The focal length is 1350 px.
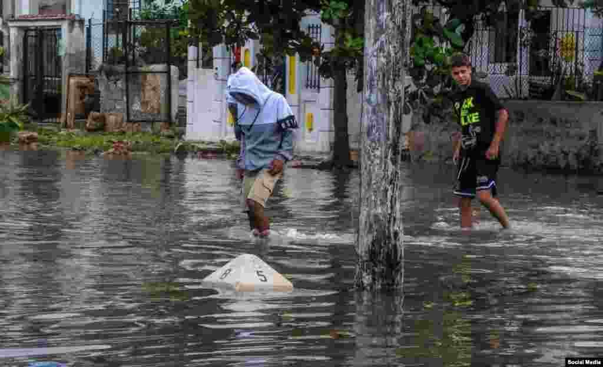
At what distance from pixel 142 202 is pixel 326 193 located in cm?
303

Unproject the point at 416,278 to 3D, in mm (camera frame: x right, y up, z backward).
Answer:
(816, -674, -9578)

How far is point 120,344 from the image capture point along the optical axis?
6934 mm

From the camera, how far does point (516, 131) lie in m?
23.3

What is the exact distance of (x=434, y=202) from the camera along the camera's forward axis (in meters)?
16.7

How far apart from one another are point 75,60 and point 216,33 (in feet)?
44.8

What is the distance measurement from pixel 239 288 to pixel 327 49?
56.1 feet

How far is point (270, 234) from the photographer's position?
12484 mm

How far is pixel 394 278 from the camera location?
862 centimetres

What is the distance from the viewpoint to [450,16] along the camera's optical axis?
2225 cm

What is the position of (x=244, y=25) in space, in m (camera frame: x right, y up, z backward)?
(-0.94, 2.61, -22.28)

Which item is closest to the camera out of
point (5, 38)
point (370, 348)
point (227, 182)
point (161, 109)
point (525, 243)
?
point (370, 348)

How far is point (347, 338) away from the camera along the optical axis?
23.3 feet

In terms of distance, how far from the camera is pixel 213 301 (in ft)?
27.6

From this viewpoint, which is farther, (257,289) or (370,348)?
(257,289)

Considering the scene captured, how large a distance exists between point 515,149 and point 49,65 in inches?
665

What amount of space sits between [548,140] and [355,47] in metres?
4.18

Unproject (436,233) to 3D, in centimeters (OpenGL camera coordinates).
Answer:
(128, -48, -1281)

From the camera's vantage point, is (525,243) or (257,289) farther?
(525,243)

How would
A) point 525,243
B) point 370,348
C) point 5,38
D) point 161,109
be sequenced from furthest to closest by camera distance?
point 5,38, point 161,109, point 525,243, point 370,348

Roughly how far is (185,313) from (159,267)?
2.21 metres

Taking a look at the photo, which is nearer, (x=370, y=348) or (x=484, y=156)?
(x=370, y=348)

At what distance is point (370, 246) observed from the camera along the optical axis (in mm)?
8555
